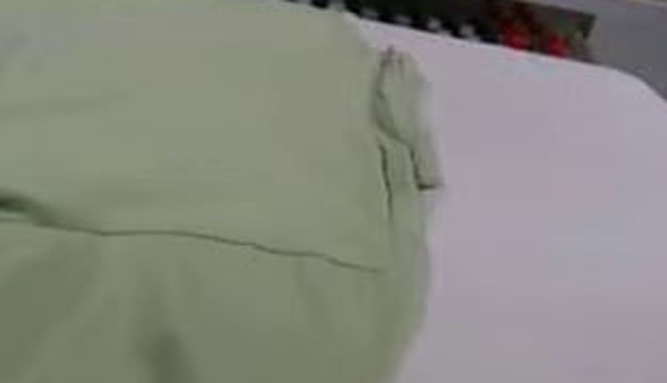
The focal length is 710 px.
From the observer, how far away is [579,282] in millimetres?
471

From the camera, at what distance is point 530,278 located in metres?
0.462

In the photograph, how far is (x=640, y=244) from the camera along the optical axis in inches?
20.84

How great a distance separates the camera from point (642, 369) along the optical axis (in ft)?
1.363

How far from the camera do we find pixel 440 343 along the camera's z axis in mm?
389
